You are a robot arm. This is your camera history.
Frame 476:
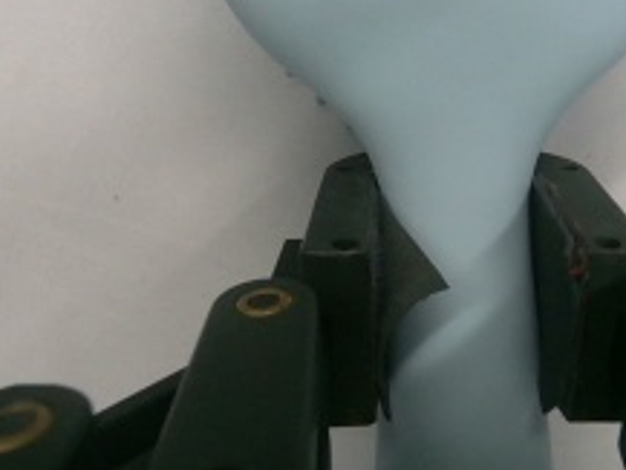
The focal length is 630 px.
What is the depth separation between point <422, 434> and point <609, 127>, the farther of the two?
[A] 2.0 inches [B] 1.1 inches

B

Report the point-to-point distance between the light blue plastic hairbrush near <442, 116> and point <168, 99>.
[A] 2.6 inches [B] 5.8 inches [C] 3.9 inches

A

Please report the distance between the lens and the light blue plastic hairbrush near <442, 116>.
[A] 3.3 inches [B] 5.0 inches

A

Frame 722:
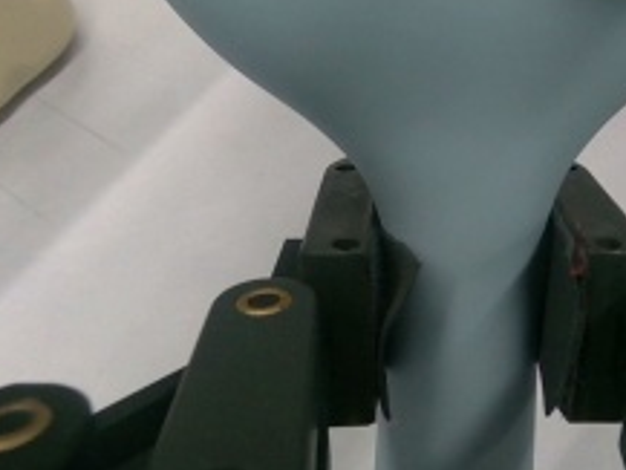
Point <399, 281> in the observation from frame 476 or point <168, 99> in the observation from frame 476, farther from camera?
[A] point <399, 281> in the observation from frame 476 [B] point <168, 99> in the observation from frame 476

B

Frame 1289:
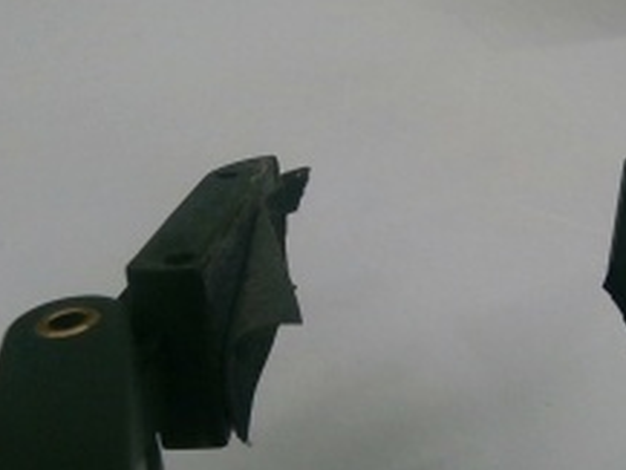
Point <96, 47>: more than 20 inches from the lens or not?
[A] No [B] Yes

A

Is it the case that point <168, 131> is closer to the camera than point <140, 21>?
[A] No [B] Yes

B

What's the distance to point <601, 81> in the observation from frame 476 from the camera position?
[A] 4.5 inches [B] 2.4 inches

A

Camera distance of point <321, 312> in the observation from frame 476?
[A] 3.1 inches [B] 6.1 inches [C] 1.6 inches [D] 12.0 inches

A

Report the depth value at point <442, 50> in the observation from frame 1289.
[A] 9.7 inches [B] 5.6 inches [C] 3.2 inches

A

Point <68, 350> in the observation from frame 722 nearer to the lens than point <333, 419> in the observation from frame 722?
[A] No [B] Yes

A

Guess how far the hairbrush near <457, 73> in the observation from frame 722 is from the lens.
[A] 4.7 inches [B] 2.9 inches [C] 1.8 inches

B

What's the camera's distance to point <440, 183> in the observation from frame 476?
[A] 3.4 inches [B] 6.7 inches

A

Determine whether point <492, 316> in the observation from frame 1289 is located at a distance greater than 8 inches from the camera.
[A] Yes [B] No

B

